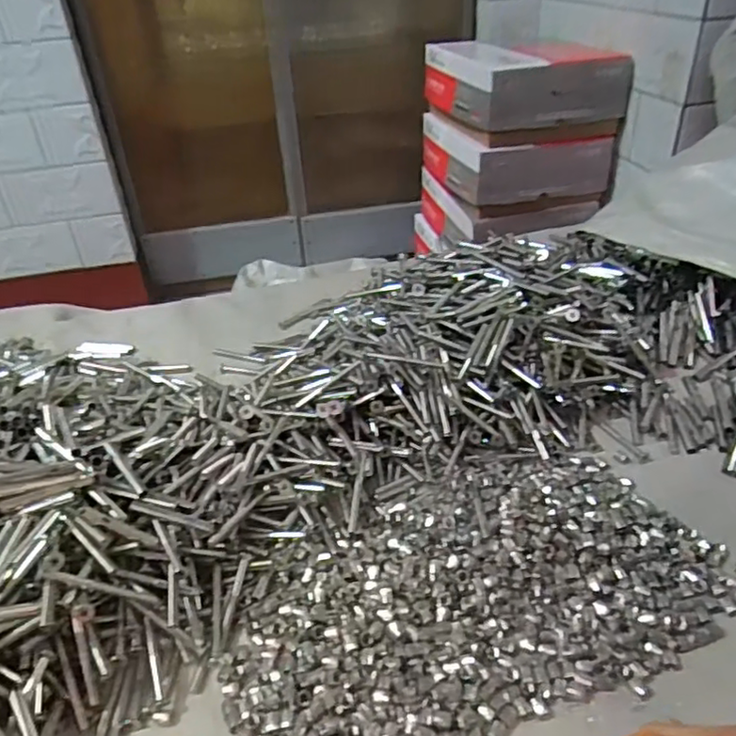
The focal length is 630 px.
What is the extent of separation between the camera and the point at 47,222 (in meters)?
1.50

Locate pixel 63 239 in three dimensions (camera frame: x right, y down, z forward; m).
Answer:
(-0.739, -0.312, 1.525)

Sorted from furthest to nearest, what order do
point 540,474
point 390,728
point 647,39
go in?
point 647,39, point 540,474, point 390,728

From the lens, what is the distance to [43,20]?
1.30m

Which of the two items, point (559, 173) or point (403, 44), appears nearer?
point (559, 173)

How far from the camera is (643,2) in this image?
112.2 centimetres

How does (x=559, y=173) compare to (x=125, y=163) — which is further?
(x=125, y=163)

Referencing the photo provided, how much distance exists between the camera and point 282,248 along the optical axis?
174.5 centimetres

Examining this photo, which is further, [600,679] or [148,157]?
[148,157]

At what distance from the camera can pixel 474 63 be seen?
1.27 meters

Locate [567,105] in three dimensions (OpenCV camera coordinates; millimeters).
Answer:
(379, -499, 1196)

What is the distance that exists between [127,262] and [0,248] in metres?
0.28

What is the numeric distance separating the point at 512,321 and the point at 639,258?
232mm

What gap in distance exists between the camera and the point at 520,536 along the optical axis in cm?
49.8

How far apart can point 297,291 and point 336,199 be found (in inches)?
34.94

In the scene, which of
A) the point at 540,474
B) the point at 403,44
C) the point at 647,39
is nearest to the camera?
the point at 540,474

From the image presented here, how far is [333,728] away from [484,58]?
1.25m

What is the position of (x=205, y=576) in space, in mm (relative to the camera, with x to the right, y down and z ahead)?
(-131, 168, 506)

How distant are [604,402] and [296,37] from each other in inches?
49.04

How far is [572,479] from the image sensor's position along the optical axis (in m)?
0.55

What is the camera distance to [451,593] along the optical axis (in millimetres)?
474

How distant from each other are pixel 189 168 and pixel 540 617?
1.45 m

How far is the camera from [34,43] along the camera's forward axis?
1.32 meters
